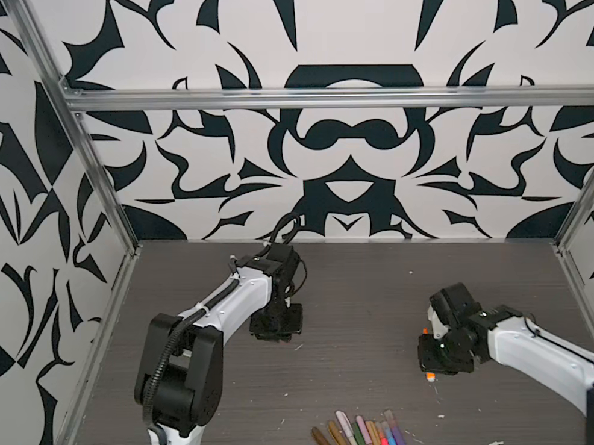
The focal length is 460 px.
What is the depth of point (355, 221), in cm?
122.7
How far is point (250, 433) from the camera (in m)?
0.904
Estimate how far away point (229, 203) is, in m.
1.183
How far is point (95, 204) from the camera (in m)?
1.122
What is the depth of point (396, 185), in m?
1.148
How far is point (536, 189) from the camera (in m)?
1.158
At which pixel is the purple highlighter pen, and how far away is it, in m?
(391, 422), 0.898 m
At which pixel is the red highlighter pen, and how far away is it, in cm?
(382, 436), 88.2 cm
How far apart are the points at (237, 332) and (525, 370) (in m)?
0.401
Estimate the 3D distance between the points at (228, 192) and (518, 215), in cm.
76.2
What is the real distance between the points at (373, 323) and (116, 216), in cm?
70.5
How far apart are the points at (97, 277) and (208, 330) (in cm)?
69.5
